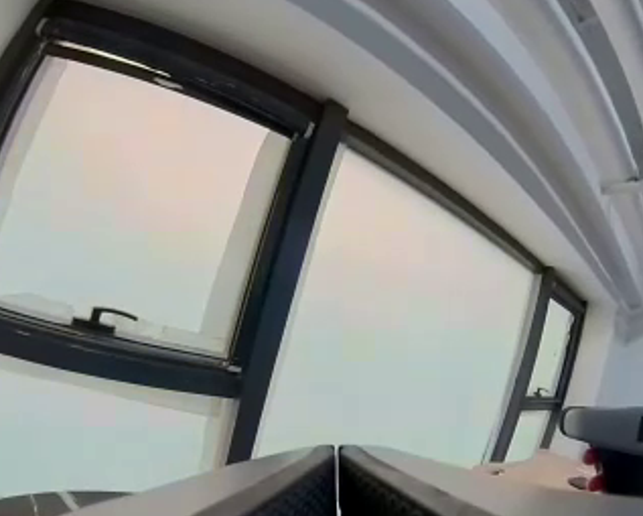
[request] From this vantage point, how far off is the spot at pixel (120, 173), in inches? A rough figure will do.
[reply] 29 inches
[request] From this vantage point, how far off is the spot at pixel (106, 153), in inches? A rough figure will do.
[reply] 29 inches
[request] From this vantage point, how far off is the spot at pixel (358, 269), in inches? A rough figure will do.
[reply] 43 inches
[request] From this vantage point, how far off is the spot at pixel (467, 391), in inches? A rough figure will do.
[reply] 55 inches
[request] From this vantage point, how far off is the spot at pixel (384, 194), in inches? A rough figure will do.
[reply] 45 inches
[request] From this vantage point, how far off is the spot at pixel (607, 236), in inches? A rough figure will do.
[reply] 57 inches
